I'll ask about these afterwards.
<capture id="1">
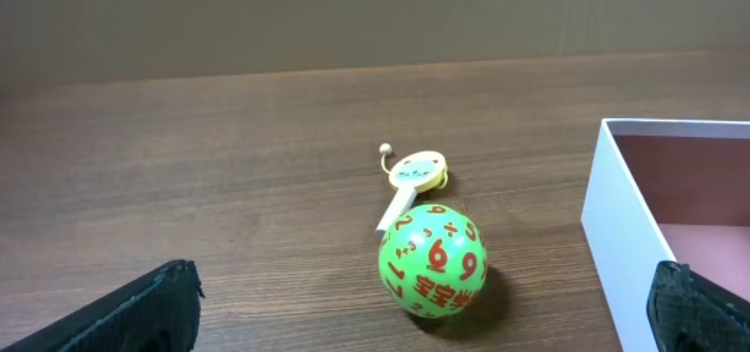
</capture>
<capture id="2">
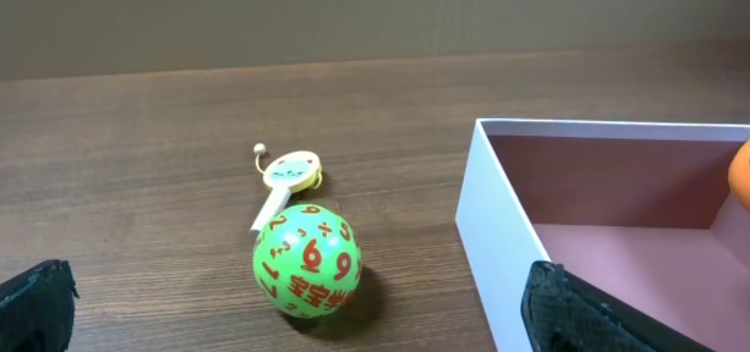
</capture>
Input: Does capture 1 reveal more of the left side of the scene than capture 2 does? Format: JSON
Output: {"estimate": "yes"}
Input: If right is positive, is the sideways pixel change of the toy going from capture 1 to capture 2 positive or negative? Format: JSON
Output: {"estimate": "negative"}
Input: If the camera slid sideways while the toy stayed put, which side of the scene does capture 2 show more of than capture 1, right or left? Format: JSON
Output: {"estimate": "right"}
